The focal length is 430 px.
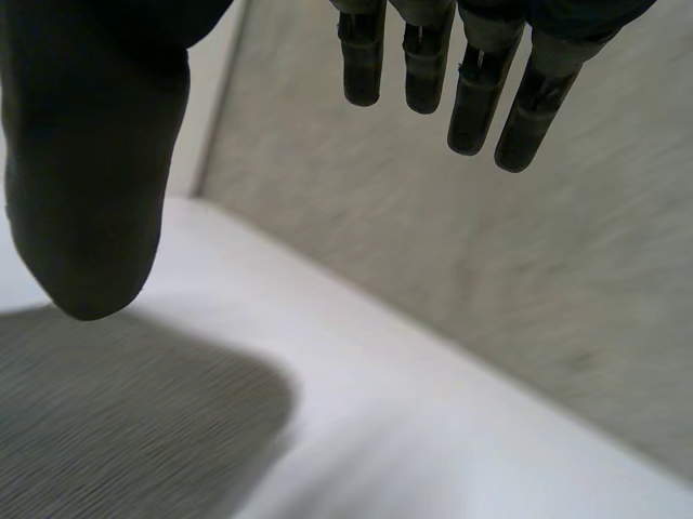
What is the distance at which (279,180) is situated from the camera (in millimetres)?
804

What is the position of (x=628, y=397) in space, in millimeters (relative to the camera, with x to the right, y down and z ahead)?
(351, 174, 519)

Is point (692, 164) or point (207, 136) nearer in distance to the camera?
point (692, 164)

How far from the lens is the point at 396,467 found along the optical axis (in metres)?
0.347

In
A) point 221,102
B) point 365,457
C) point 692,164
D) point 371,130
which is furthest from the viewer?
point 221,102

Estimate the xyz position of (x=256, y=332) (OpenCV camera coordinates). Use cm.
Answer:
(-9.6, 8.5, 47.3)

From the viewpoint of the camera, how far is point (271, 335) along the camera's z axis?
18.76 inches

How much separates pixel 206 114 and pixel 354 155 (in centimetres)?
35.8

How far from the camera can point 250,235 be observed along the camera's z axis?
0.789 meters

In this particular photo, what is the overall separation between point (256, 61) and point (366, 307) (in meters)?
0.528

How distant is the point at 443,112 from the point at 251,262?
1.209 ft

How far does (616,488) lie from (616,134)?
39.6 cm

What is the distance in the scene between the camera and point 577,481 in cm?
41.2

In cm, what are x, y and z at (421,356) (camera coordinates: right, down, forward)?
(10.4, 13.2, 56.0)

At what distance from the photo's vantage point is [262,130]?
822mm

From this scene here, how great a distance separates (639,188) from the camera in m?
0.503

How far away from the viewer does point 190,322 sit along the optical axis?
17.35 inches

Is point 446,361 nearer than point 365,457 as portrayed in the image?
No

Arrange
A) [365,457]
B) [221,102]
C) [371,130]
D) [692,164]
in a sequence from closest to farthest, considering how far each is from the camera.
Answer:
[365,457] → [692,164] → [371,130] → [221,102]

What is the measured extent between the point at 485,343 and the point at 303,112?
0.497 meters

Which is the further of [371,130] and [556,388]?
[371,130]

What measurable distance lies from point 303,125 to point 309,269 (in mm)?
261

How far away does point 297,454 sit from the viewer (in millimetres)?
321
